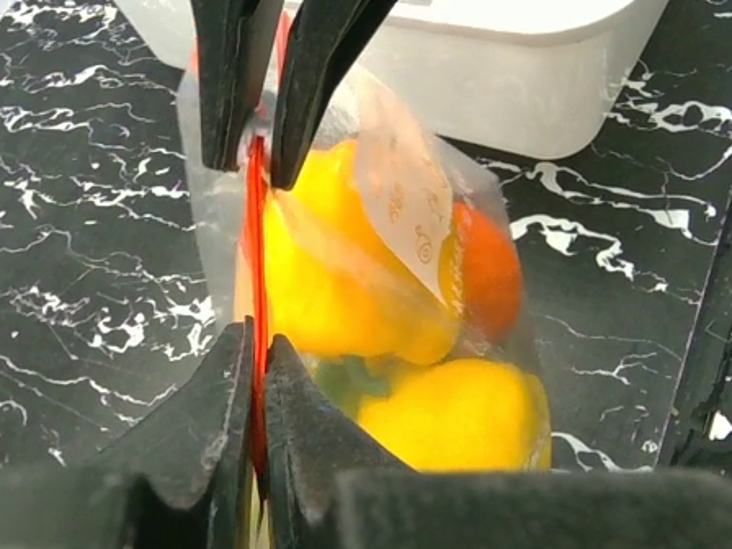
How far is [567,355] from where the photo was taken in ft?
1.31

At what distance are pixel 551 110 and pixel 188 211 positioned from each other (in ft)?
0.85

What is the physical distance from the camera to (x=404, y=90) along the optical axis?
1.458ft

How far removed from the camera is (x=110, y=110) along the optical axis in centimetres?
59.0

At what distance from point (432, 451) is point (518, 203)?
0.807 feet

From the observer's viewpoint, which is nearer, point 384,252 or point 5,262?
point 384,252

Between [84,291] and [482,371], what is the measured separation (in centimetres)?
34.0

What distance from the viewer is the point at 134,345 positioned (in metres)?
0.46

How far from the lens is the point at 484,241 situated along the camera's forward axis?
0.941ft

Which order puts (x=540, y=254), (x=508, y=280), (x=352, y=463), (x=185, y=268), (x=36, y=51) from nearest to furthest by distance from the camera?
(x=352, y=463)
(x=508, y=280)
(x=540, y=254)
(x=185, y=268)
(x=36, y=51)

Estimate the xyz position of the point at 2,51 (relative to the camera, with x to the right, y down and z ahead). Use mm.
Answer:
(-374, -231, 678)

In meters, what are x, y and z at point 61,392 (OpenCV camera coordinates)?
(-0.205, 0.080, 0.455)

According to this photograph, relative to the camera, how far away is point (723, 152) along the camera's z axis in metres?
0.44

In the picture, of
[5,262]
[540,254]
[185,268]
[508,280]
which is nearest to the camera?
[508,280]

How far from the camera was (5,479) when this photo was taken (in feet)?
0.11

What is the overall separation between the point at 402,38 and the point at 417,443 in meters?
0.24

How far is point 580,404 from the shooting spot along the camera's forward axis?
386 millimetres

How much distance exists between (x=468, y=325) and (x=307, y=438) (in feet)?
0.59

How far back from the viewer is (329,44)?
0.477 feet

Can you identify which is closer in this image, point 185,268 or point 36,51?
point 185,268

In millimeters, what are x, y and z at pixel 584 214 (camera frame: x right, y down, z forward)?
(128, -36, 440)

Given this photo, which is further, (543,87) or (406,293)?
(543,87)
